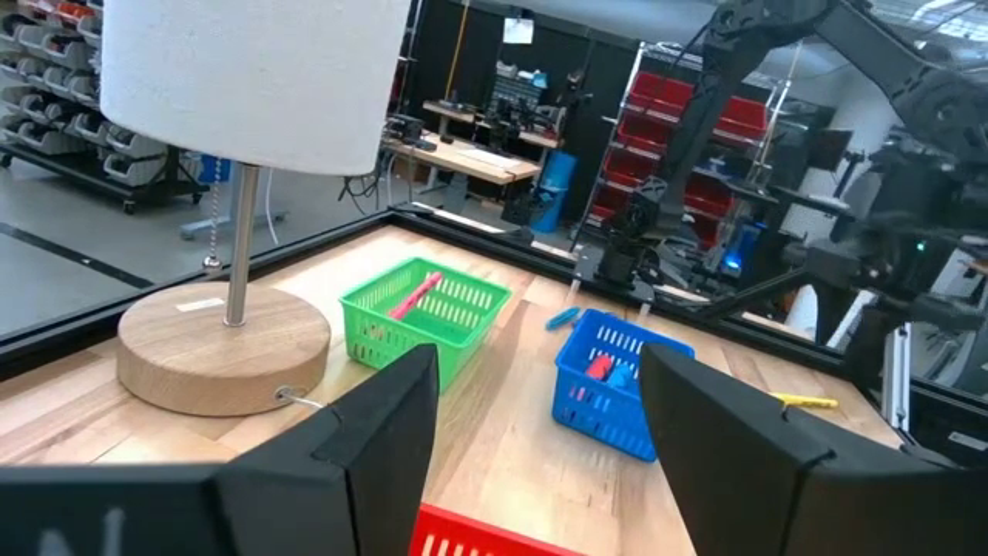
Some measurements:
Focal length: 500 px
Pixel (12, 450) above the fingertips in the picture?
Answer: No.
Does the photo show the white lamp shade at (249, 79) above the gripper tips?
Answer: Yes.
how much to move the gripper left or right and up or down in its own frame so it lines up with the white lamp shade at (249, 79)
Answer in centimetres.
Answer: Left: 14.2 cm, up: 6.7 cm.
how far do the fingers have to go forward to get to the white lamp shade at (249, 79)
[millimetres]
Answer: ~185 mm.
